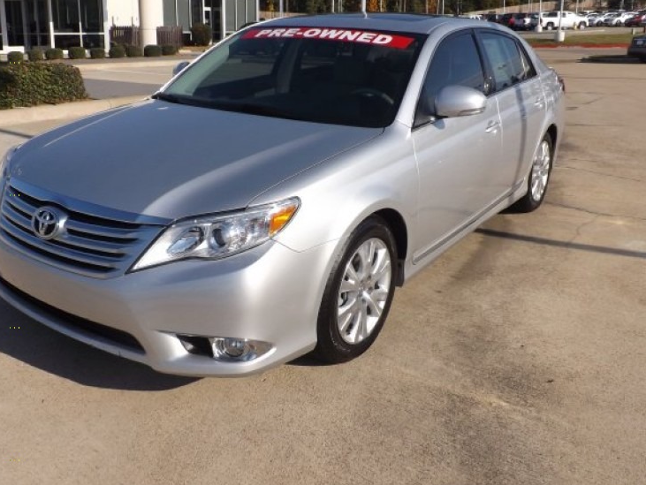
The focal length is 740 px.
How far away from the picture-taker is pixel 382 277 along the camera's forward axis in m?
3.81

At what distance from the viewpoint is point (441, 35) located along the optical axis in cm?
458

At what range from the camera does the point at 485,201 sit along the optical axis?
5.12 metres

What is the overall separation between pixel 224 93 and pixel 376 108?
1.06m

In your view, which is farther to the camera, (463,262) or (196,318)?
(463,262)

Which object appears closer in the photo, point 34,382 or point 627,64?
point 34,382

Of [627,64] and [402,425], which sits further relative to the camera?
[627,64]

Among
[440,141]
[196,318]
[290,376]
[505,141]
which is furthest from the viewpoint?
[505,141]

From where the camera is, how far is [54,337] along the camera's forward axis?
3820 millimetres

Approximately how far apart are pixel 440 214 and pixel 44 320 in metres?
2.27

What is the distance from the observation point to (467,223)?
4.86 m

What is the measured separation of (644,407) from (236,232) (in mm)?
2032

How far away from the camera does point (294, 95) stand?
432 cm

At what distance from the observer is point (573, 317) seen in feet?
14.5

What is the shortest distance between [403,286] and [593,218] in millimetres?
2728

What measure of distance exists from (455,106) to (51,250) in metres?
2.24

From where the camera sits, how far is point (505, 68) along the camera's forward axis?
18.4ft

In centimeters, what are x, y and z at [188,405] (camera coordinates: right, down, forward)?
(-60, 73, 331)

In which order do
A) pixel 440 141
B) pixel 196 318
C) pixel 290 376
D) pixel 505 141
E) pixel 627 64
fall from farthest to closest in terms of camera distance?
pixel 627 64 > pixel 505 141 > pixel 440 141 > pixel 290 376 > pixel 196 318

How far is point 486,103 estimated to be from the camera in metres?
4.54

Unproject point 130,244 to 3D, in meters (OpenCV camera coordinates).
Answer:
(-0.80, 0.01, 3.03)

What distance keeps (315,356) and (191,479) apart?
3.22 ft

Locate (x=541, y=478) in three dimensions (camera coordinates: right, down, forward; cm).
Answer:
(84, 91, 294)
